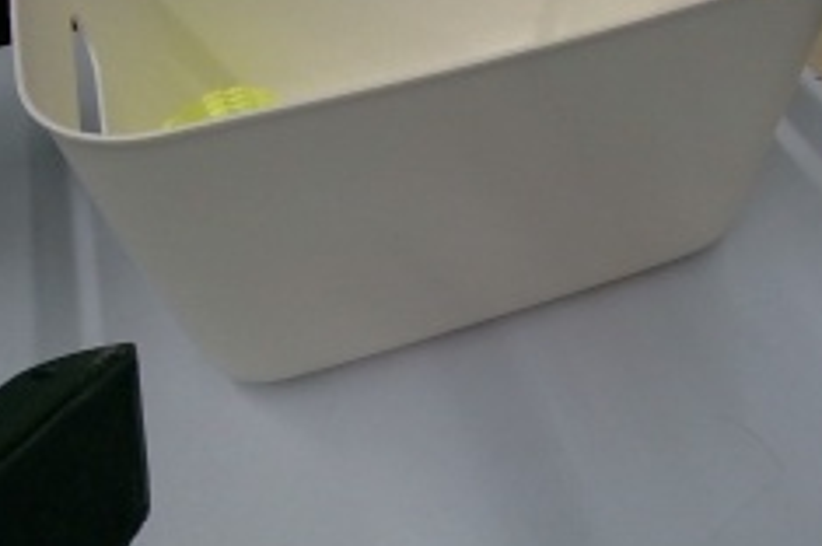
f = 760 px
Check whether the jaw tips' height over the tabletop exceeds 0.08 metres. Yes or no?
Yes.
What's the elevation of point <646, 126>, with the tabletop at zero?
About 0.103 metres.
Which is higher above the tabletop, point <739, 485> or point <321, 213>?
Point <321, 213>.
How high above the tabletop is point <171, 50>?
About 0.057 metres.
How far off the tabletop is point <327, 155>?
About 0.128 metres.
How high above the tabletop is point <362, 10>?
About 0.046 metres.
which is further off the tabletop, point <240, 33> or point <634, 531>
Point <240, 33>.
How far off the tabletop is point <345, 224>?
About 0.096 metres.
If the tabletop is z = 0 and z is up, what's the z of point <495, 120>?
About 0.125 metres.
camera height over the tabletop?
About 0.278 metres.
